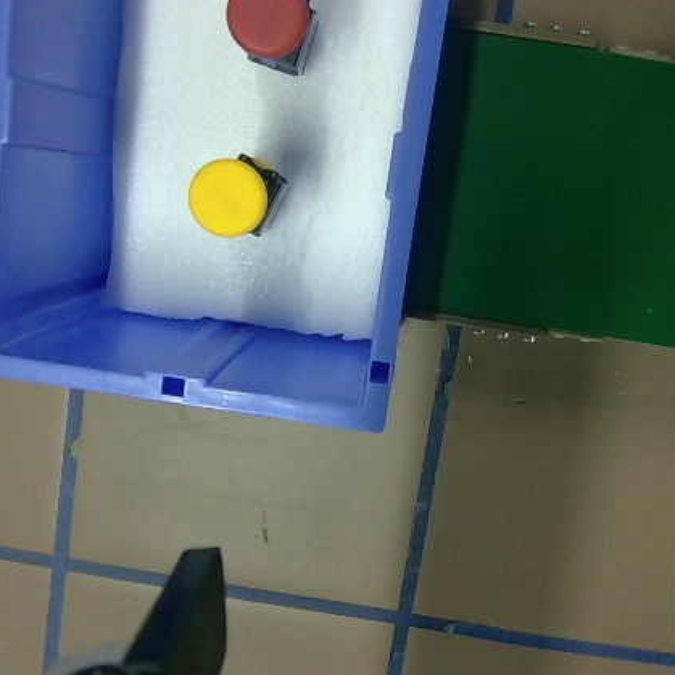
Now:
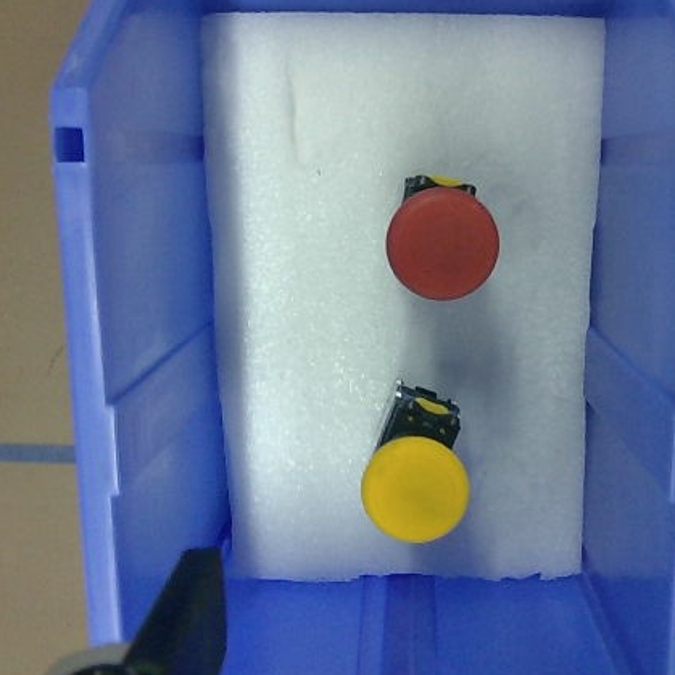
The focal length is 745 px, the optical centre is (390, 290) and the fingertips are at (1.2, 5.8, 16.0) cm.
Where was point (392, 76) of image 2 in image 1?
out of view
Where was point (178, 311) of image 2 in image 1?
[84, 69]
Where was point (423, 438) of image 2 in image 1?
[240, 161]
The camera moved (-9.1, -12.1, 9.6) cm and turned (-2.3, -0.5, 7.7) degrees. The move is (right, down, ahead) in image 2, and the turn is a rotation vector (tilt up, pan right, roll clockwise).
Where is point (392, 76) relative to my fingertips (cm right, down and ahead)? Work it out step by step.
Match in image 1: out of view, so can't triangulate
Estimated depth ≈ 31.2 cm
Right of the camera = (x − centre x) × depth / focal length = (392 − 390) × 31.2 / 745 = 0.1 cm
Down from the camera = (y − centre y) × depth / focal length = (76 − 290) × 31.2 / 745 = -9.0 cm
Offset = (right, down, depth) − fingertips = (0.1, -9.0, 31.2) − (1.2, 5.8, 16.0) = (-1.1, -14.8, 15.2) cm
If I closed now, would that point be between the fingertips? no
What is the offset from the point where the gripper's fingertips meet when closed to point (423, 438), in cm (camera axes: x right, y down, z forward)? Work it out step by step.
Match in image 1: (240, 161)
Lens distortion: small
With the camera's turn undone = (240, 161) rotated by (2.3, 0.5, -7.7) degrees = (228, 151)
Disparity in y = 151 − 438 = -287 px
Pixels from centre = 151 − 290 = -139 px
Depth = (focal length × move down − pixels from centre × move ahead) / disparity = (745 × (-12.1) − (-139) × 9.6) / (-287) = (-9014.5 − (-1334.4)) / (-287) = -7680.1 / (-287) = 26.8 cm
Right of the camera = (x − centre x) × depth / focal length = (423 − 390) × 26.8 / 745 = 1.2 cm
Down from the camera = (y − centre y) × depth / focal length = (438 − 290) × 26.8 / 745 = 5.3 cm
Offset = (right, down, depth) − fingertips = (1.2, 5.3, 26.8) − (1.2, 5.8, 16.0) = (0.0, -0.5, 10.8) cm
If I closed now, would that point be between the fingertips? no
